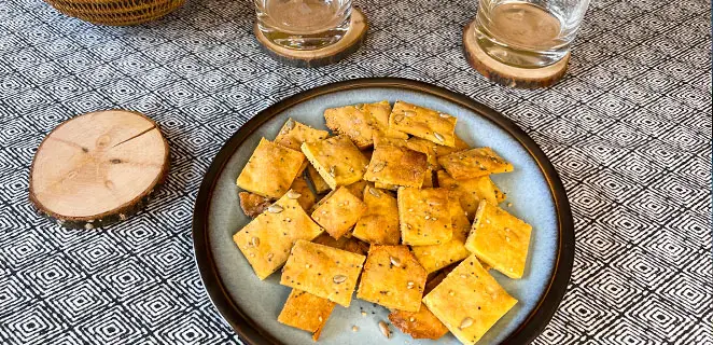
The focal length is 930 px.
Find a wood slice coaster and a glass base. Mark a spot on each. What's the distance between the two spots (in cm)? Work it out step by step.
Wood slice coaster: pixel (98, 168), depth: about 59.8 cm
Glass base: pixel (518, 53), depth: about 70.3 cm
Difference across the image: about 30.2 cm
Depth difference = 70.3 - 59.8 = 10.5 cm
Total distance = sqrt(difference across the image^2 + depth difference^2) = sqrt(30.2^2 + 10.5^2) = 32.0 cm
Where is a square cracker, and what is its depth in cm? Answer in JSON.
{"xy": [275, 235], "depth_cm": 55.2}
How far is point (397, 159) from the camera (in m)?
0.578
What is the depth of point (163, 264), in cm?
58.1
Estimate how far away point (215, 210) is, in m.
0.568
